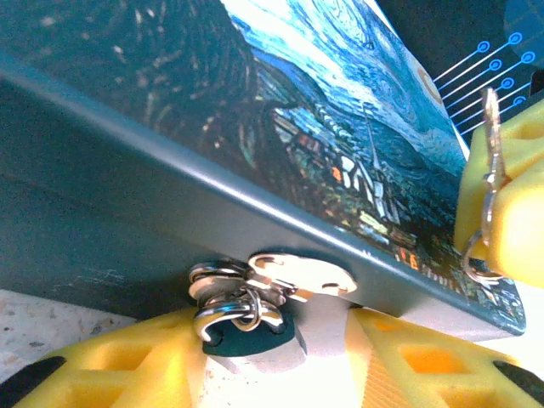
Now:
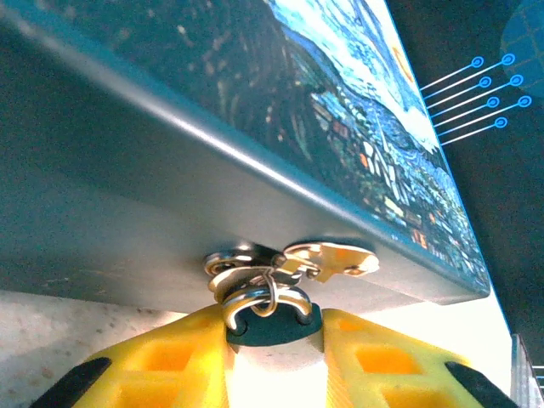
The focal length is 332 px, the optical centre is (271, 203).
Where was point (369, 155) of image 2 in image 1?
moved
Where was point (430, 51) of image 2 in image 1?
[433, 45]
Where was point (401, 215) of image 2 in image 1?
moved
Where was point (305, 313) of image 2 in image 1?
moved
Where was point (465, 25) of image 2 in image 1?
[463, 13]
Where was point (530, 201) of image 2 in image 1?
out of view
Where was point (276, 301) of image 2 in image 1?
moved
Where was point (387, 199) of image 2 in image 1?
moved
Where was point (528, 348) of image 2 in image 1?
out of view
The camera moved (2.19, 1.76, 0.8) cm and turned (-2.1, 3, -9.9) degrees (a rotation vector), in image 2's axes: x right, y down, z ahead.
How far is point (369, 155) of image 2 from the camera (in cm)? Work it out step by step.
In image 1: it moved, so can't triangulate
Depth ≈ 7.5 cm
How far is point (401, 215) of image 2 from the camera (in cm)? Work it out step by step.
In image 1: it moved, so can't triangulate
Depth ≈ 7.7 cm
